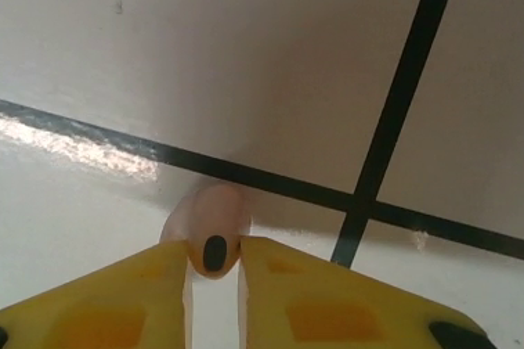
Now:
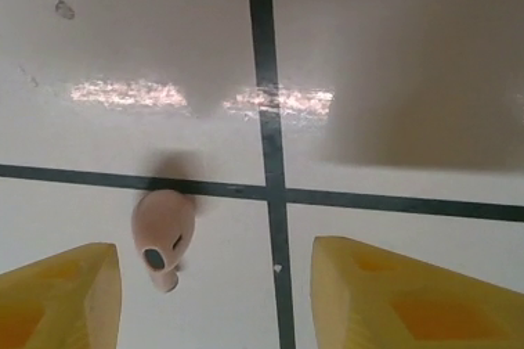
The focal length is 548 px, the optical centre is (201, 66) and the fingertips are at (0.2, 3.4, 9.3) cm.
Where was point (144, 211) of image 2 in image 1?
[203, 203]
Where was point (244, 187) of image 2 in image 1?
[326, 191]
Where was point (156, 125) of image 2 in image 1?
[251, 95]
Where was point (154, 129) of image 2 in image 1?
[245, 99]
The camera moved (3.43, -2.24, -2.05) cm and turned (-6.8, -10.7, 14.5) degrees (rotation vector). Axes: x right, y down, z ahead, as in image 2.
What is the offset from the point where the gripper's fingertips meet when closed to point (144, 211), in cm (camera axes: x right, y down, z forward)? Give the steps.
In image 1: (203, 203)
Lens distortion: small
With the camera's turn undone = (203, 203) rotated by (6.8, 10.7, -14.5) degrees = (331, 121)
Disparity in x = 331 - 144 = 187 px
Pixels from centre = 331 - 201 = 130 px
Depth = (focal length * move right - pixels from centre * move ahead) / disparity = (548 * 3.43 - 130 * (-2.05)) / 187 = (1879.64 - (-266.5)) / 187 = 2146.14 / 187 = 11.5 cm
Right of the camera = (x - centre x) * depth / focal length = (144 - 201) * 11.5 / 548 = -1.2 cm
Down from the camera = (y - centre y) * depth / focal length = (211 - 66) * 11.5 / 548 = 3.0 cm
Offset = (right, down, depth) - fingertips = (-1.2, 3.0, 11.5) - (0.2, 3.4, 9.3) = (-1.4, -0.4, 2.2) cm
Between the fingers? no
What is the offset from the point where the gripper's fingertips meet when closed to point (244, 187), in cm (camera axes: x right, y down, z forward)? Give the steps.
In image 1: (326, 191)
Lens distortion: small
With the camera's turn undone = (326, 191) rotated by (6.8, 10.7, -14.5) degrees = (457, 81)
Disparity in x = 457 - 244 = 213 px
Pixels from centre = 457 - 201 = 256 px
Depth = (focal length * move right - pixels from centre * move ahead) / disparity = (548 * 3.43 - 256 * (-2.05)) / 213 = (1879.64 - (-524.8)) / 213 = 2404.44 / 213 = 11.3 cm
Right of the camera = (x - centre x) * depth / focal length = (244 - 201) * 11.3 / 548 = 0.9 cm
Down from the camera = (y - centre y) * depth / focal length = (187 - 66) * 11.3 / 548 = 2.5 cm
Offset = (right, down, depth) - fingertips = (0.9, 2.5, 11.3) - (0.2, 3.4, 9.3) = (0.7, -0.9, 2.0) cm
Between the fingers? no
